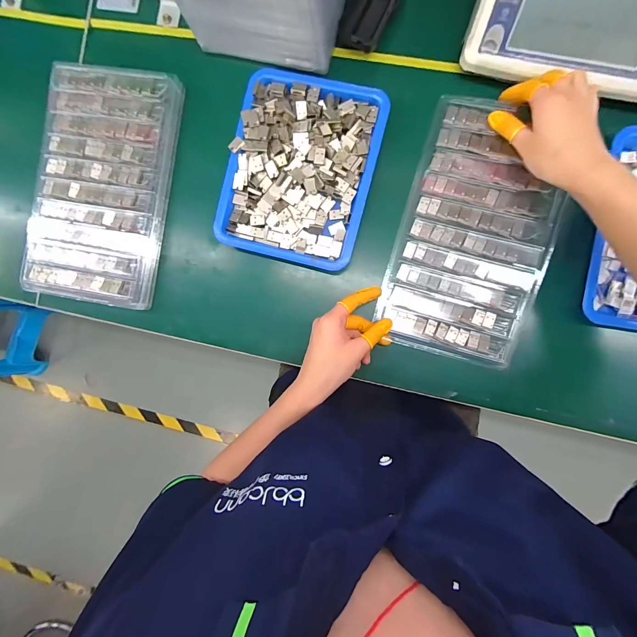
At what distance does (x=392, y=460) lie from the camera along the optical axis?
261 millimetres

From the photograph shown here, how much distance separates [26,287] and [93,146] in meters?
0.204

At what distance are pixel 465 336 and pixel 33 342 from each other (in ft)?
4.990

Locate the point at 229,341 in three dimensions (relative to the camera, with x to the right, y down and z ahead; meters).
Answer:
(-0.118, 0.031, 0.424)

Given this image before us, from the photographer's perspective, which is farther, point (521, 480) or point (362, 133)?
point (362, 133)

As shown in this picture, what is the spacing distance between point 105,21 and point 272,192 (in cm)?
33.9

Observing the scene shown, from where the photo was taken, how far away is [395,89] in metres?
0.400

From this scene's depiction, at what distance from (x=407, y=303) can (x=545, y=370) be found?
0.203 m

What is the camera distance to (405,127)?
40.0 cm

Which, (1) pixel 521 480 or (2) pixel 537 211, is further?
(2) pixel 537 211

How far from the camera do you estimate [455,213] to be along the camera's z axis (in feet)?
1.258

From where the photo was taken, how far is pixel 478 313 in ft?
1.256

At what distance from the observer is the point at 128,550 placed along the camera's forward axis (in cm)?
27.1

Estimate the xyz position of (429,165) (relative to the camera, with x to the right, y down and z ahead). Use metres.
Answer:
(0.134, -0.183, 0.386)

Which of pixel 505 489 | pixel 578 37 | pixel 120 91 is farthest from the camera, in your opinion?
pixel 120 91

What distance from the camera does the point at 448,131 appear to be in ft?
1.260

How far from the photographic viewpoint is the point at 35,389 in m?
1.307

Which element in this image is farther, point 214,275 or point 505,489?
point 214,275

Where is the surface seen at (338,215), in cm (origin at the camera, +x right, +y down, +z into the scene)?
(2.4, -12.7, 39.9)

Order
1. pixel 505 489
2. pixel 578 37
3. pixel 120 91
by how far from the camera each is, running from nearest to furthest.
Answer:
1. pixel 505 489
2. pixel 578 37
3. pixel 120 91

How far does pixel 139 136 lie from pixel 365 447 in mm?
453

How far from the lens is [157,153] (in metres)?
0.405

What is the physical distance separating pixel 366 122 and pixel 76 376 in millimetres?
1480
